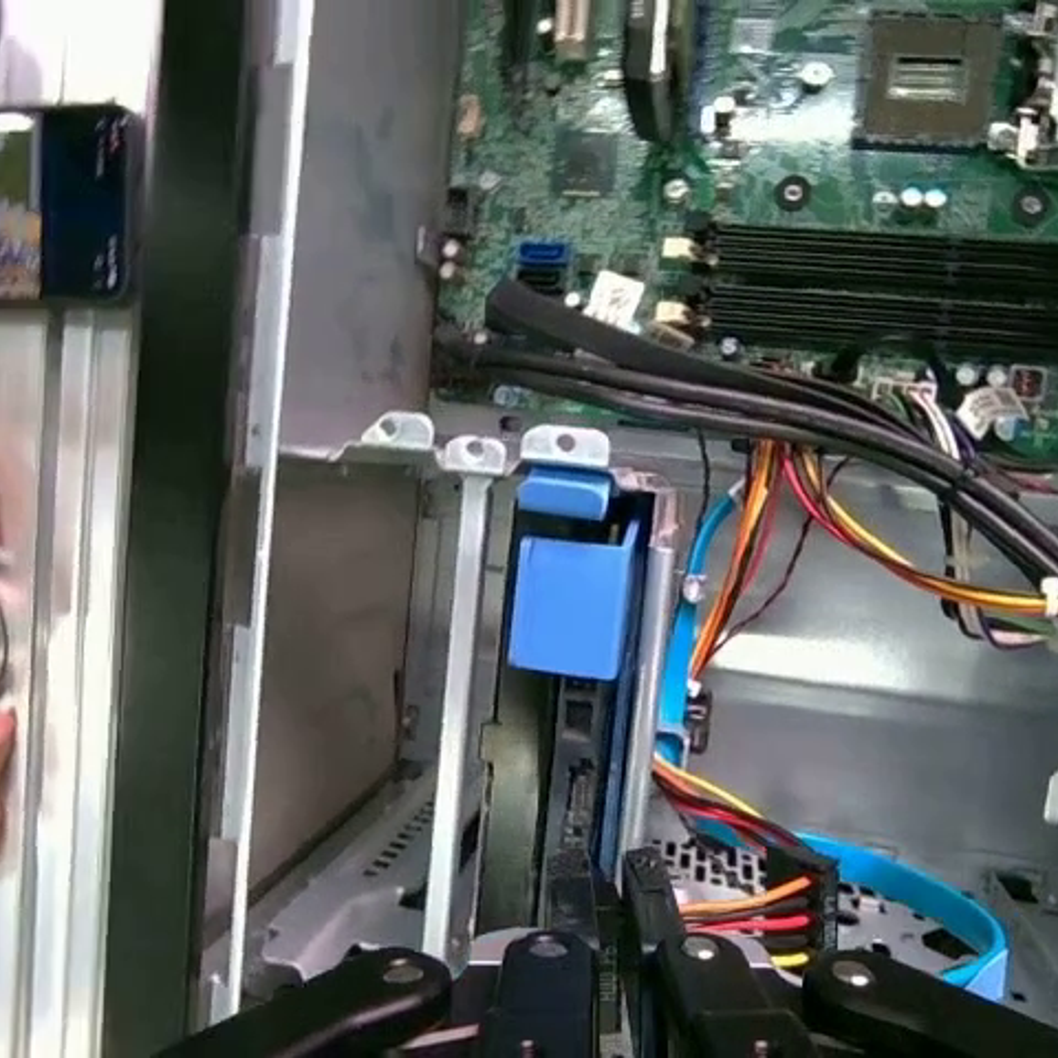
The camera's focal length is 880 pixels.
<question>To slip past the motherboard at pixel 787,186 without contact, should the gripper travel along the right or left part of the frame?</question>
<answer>left</answer>
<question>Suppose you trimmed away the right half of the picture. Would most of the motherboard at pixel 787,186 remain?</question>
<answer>no</answer>
